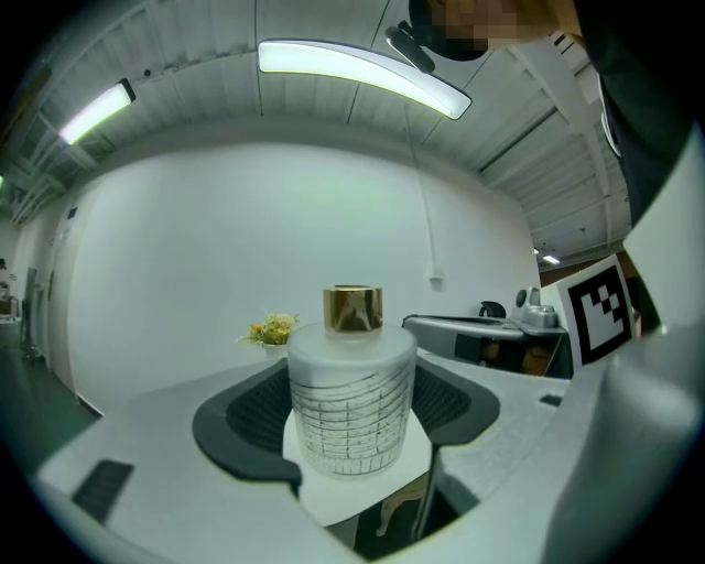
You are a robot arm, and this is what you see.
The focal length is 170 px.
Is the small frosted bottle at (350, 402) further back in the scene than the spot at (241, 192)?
No
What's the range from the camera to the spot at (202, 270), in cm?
Roughly 65.3 centimetres from the viewpoint.
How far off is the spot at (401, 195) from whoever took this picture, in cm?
Approximately 98.8 centimetres.
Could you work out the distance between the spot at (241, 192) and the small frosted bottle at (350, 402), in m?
Looks like 1.090 metres.
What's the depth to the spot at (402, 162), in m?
It's 1.069 metres away.
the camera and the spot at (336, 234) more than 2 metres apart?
No
